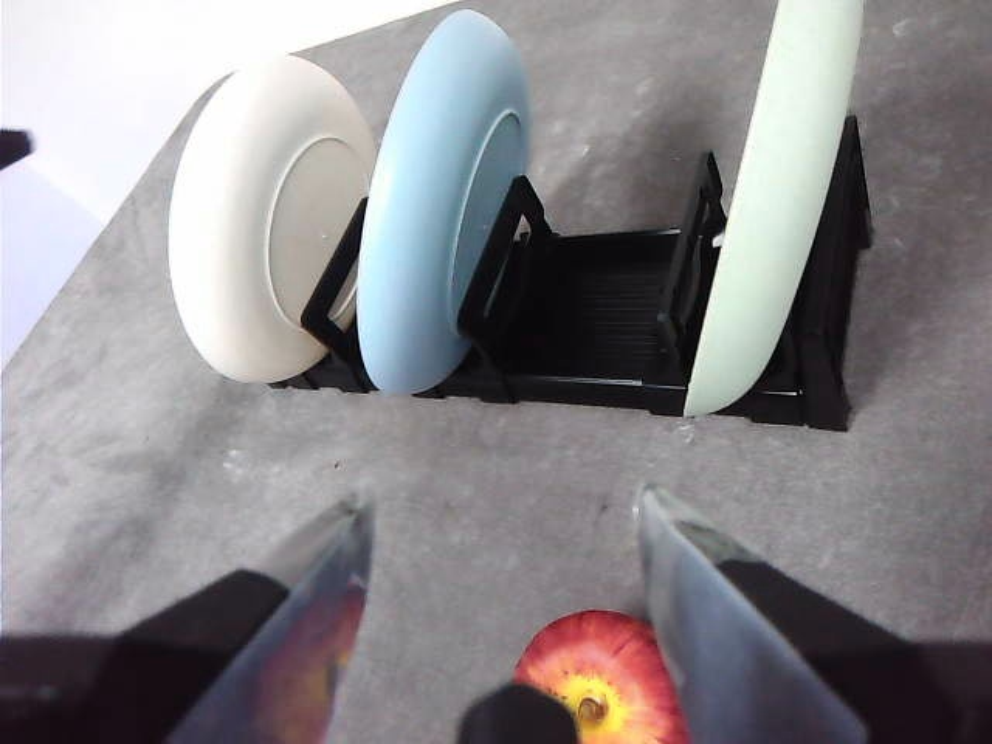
Prompt: Along the approach direction, how far must the gripper still advance to reach the apple @ (603, 699)?
Response: 2.9 in

Prompt: To grab the apple @ (603, 699), do I steer left or right?
Response: Right

